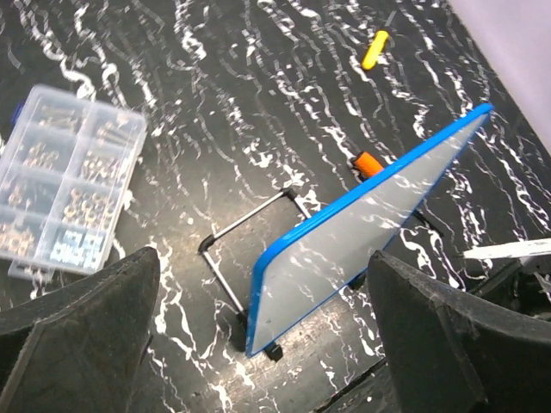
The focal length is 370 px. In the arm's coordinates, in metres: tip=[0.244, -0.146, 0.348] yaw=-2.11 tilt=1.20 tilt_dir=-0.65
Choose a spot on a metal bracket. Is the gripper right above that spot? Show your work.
Metal bracket: pixel (273, 352)
Where the gripper would land: (186, 302)
Gap right in the picture ≈ 0.105 m
Gap up in the picture ≈ -0.058 m
Picture right, in the arm's axes = (cos(yaw), sin(yaw)) = (cos(-2.11), sin(-2.11)) = (-0.513, -0.858)
Picture up, in the arm's axes = (-sin(yaw), cos(yaw)) = (0.858, -0.513)
Move = gap right * picture right + gap up * picture up = 0.105 * (-0.513, -0.858) + (-0.058) * (0.858, -0.513) = (-0.104, -0.060) m
Target = tip + move = (0.244, -0.146) + (-0.104, -0.060) = (0.140, -0.206) m
Length of the move = sqrt((-0.104)^2 + (-0.060)^2) = 0.120 m
Lined up (within 0.02 m)? 0.120 >= 0.02, so no
